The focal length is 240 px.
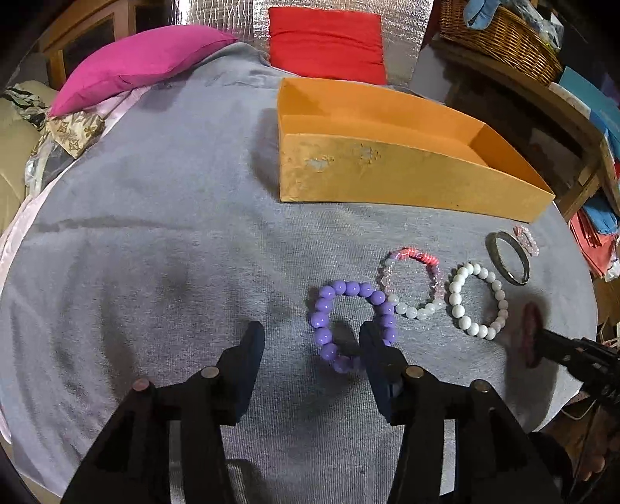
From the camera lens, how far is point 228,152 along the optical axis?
0.759 ft

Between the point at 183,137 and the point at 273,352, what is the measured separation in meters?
0.293

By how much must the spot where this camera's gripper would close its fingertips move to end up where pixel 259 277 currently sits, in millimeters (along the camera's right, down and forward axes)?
(-32, -28, 20)

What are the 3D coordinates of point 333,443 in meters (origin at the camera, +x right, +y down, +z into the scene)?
(0.013, 0.097, 0.104)

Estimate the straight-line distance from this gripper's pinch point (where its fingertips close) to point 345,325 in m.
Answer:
0.023

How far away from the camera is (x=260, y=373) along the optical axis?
11.9 cm

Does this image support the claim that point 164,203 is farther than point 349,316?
Yes

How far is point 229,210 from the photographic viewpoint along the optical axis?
0.597ft

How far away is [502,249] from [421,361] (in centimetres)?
16.3

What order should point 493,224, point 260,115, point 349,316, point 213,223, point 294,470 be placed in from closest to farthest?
point 294,470 < point 349,316 < point 213,223 < point 493,224 < point 260,115

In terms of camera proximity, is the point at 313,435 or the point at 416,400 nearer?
the point at 416,400

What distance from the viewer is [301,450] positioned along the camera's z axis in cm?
10.0

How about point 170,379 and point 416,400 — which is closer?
point 416,400

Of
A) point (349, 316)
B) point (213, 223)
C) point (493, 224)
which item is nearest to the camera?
point (349, 316)

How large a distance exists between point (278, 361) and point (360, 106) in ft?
1.117

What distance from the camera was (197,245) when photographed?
6.28 inches

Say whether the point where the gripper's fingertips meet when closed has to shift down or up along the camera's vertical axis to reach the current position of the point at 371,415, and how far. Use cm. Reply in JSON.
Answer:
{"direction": "down", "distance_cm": 4.9}

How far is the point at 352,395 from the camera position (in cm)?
11.8

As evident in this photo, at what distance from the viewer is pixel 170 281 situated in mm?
141

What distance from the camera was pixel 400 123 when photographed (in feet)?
1.009

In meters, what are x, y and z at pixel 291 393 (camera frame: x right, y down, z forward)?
(-0.010, 0.069, 0.116)

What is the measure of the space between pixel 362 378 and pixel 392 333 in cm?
3.3

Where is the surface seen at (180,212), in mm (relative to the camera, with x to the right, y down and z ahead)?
(-109, -45, 176)

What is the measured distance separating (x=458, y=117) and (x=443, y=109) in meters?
0.037

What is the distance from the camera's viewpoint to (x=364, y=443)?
0.104 m

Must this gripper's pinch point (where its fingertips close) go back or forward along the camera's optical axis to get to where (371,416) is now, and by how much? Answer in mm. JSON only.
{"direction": "back", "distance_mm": 19}

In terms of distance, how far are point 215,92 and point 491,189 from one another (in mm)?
481
